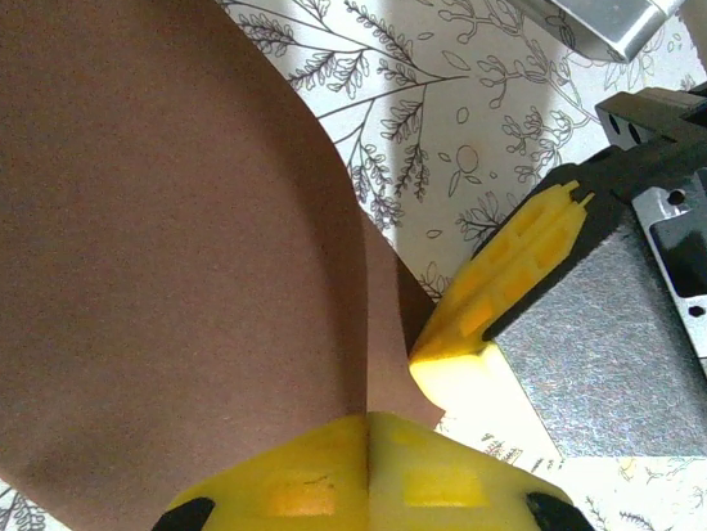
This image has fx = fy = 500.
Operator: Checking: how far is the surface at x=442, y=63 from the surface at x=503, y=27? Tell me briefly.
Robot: Straight line: 33 millimetres.
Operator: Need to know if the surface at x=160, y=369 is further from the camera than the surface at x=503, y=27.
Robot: no
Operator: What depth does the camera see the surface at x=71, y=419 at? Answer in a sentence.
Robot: I'd estimate 99 millimetres.
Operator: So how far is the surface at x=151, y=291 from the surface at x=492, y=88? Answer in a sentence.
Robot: I'd say 124 millimetres.
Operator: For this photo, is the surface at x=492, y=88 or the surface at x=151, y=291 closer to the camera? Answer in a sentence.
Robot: The surface at x=151, y=291 is nearer the lens.
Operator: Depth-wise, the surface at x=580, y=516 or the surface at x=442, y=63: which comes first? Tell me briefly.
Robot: The surface at x=580, y=516, it seems.
